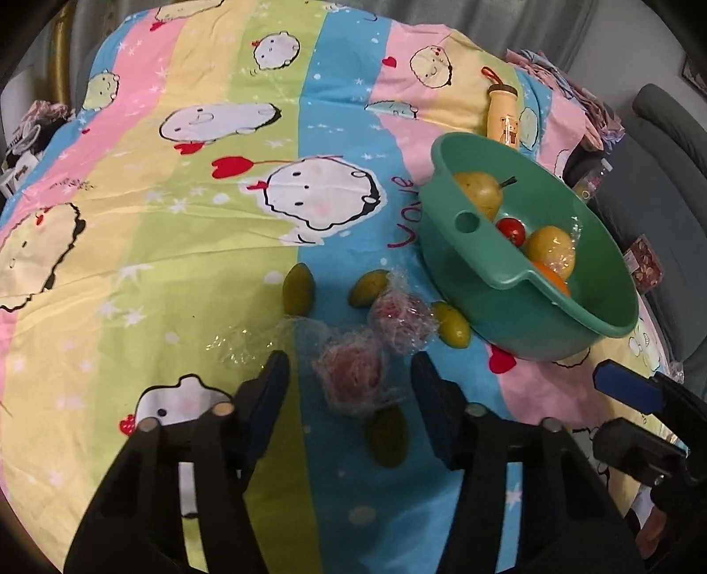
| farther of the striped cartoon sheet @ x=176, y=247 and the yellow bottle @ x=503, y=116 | yellow bottle |
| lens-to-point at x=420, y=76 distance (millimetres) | 361 |
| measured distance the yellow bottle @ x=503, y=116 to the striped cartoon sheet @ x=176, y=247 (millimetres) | 554 |
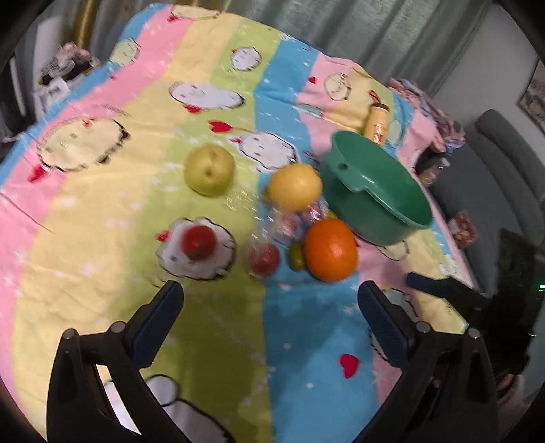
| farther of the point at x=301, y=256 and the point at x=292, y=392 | point at x=301, y=256 |
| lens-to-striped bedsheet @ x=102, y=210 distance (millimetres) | 157 |
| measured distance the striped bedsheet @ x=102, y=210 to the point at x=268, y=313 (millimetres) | 190 |
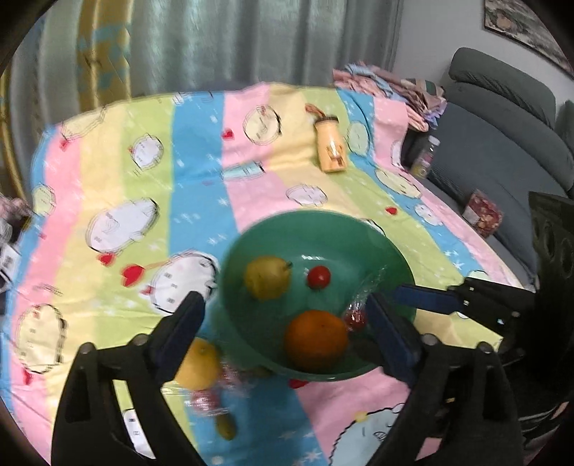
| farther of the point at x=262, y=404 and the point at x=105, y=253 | point at x=105, y=253 |
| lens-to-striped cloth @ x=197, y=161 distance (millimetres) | 458 |
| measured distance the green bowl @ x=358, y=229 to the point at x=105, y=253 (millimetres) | 409 |
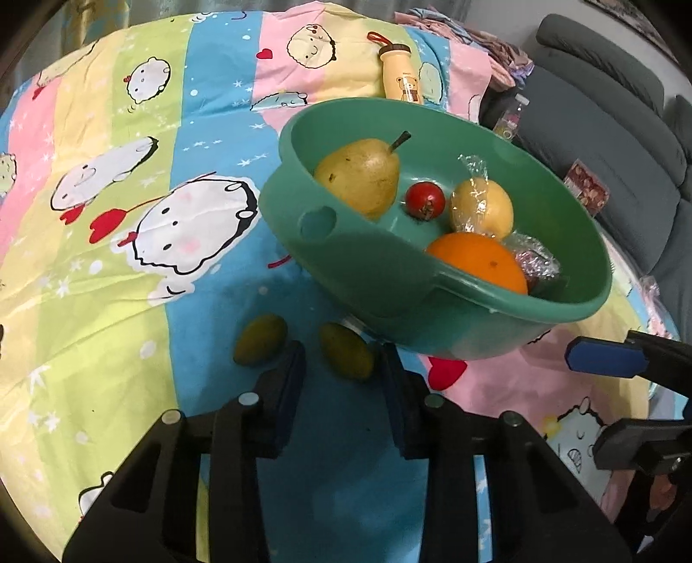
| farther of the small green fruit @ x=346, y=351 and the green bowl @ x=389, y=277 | small green fruit |
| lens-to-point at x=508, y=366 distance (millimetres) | 131 |
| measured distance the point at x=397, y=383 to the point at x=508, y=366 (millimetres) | 90 |
